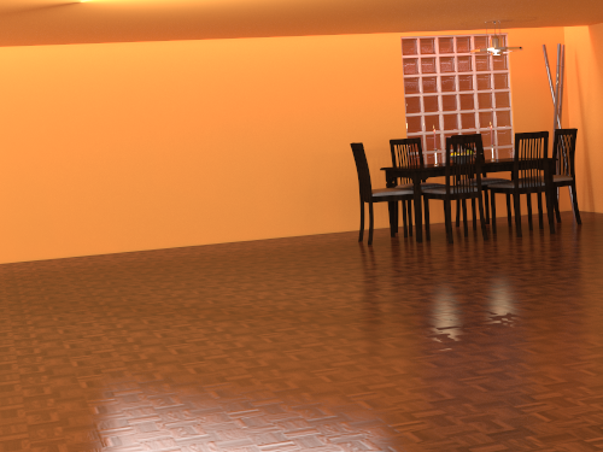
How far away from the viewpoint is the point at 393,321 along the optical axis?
505cm

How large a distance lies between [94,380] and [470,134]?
5.77m

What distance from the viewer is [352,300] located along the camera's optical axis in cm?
572

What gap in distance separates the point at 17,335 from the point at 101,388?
1424mm

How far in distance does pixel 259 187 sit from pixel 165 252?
1.07 meters

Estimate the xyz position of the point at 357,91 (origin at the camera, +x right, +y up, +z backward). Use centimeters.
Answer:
(50, 121, -950)

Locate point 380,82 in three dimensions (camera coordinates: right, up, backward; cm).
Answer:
(71, 129, -956)

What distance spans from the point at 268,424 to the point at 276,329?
1624 millimetres

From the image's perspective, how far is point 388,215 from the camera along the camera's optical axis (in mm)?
8814

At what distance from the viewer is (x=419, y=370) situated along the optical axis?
4011mm

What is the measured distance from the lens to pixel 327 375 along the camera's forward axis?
403cm

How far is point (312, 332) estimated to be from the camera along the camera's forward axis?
4.91m

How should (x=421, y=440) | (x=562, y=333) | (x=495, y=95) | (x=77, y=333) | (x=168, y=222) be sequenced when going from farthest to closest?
(x=495, y=95), (x=168, y=222), (x=77, y=333), (x=562, y=333), (x=421, y=440)

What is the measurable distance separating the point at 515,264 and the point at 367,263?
41.1 inches

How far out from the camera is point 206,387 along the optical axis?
397 cm

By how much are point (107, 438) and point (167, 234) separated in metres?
5.77

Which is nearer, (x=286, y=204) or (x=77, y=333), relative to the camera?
(x=77, y=333)

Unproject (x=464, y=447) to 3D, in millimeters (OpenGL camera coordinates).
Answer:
(459, -621, -3040)

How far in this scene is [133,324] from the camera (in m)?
5.42

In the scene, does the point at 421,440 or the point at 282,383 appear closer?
the point at 421,440

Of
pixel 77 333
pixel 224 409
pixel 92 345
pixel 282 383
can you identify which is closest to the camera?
pixel 224 409

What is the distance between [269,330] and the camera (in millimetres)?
5009

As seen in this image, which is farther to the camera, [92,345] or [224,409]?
[92,345]
